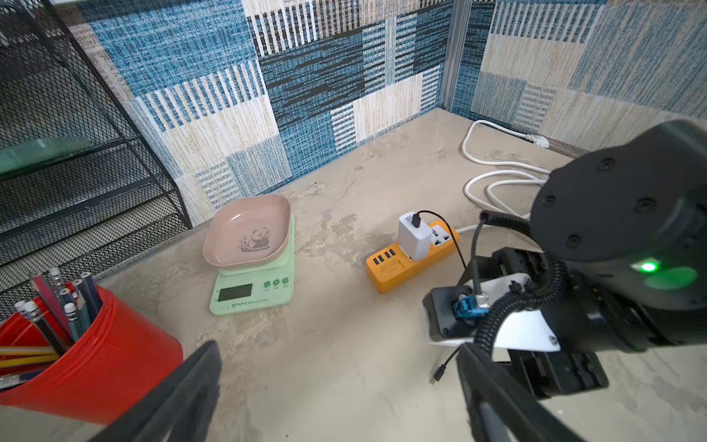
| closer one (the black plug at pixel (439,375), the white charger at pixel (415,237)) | the black plug |
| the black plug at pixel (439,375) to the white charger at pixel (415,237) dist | 16.3cm |
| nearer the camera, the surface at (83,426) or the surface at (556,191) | the surface at (556,191) |
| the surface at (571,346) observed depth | 17.2cm |
